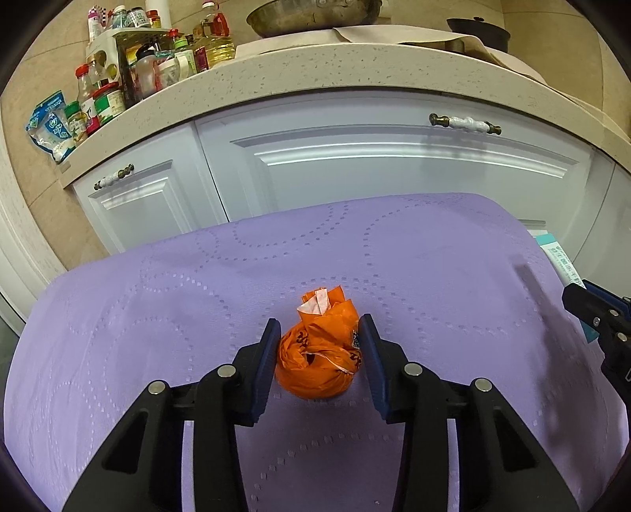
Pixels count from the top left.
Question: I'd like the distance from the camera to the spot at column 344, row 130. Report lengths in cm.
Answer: 29 centimeters

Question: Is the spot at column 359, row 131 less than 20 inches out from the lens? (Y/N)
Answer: Y

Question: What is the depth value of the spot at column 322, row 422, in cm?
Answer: 11 centimeters

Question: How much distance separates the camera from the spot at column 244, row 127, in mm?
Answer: 287 millimeters

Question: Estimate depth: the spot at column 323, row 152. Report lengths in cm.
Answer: 32 centimeters

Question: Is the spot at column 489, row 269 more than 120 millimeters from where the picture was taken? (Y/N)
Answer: Y

